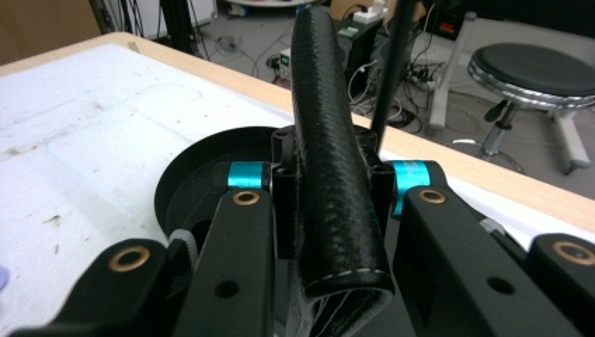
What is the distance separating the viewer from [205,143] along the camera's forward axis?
286 millimetres

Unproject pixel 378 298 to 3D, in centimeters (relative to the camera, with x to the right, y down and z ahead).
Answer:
(2.1, 3.3, 7.7)

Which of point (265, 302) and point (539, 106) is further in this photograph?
point (539, 106)

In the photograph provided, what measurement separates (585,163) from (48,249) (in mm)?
1604

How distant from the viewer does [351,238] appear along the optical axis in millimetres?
77

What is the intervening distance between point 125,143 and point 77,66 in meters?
0.228

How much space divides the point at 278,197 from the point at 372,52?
1606 millimetres

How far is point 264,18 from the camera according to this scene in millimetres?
2603

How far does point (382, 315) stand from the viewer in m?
0.205

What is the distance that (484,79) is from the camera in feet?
2.571

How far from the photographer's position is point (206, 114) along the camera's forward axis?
0.369 m

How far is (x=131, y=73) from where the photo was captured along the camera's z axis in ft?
1.439

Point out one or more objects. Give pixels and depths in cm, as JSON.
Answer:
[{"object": "stitched wallet", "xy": [330, 127], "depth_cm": 10.1}]

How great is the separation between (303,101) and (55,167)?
299 mm

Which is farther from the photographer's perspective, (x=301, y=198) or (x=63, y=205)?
(x=63, y=205)

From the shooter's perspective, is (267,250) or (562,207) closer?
(267,250)

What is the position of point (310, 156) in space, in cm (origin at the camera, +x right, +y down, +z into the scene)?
(0.5, -0.4, 9.7)

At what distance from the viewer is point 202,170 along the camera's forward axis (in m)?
0.292
